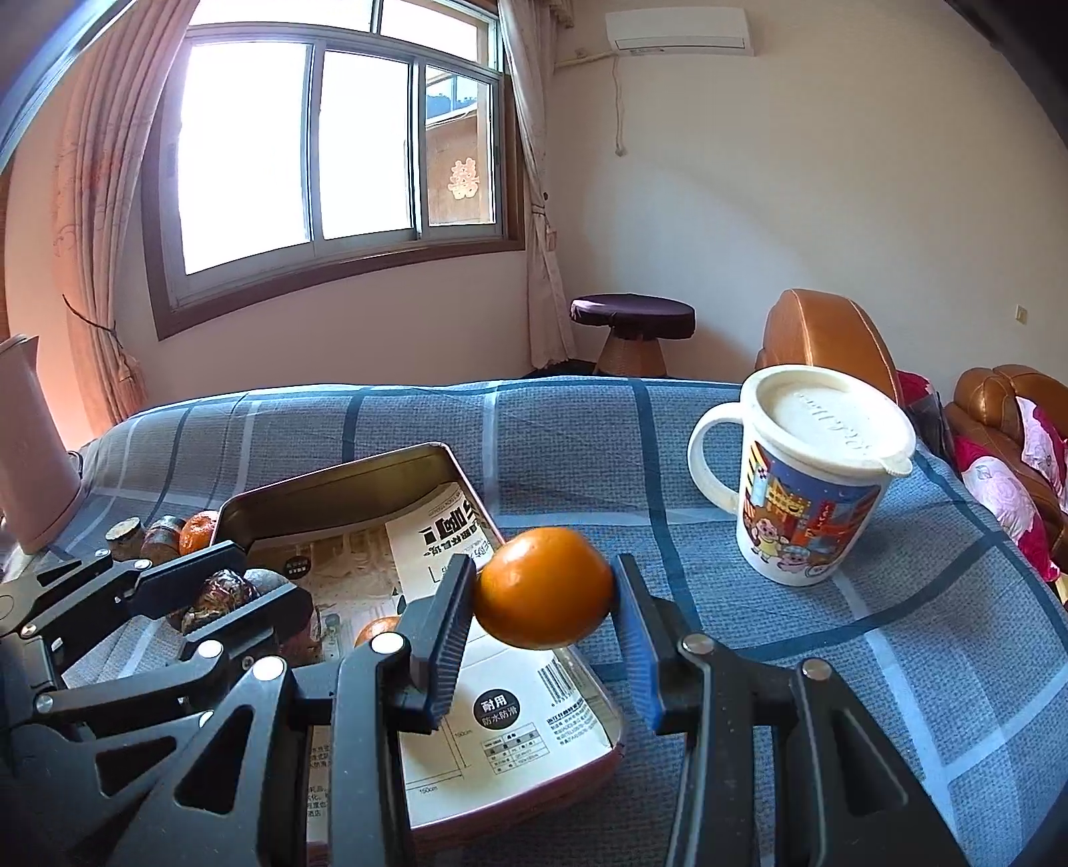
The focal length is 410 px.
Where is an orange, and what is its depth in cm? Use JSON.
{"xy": [543, 587], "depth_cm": 10.0}
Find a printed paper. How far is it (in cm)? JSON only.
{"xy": [508, 726], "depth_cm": 13.8}
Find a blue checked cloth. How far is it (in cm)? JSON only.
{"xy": [601, 432], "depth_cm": 26.6}
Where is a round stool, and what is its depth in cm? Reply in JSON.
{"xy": [630, 323], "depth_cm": 173.7}
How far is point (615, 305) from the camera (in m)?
1.785
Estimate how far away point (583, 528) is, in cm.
24.2
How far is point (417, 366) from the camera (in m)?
1.667
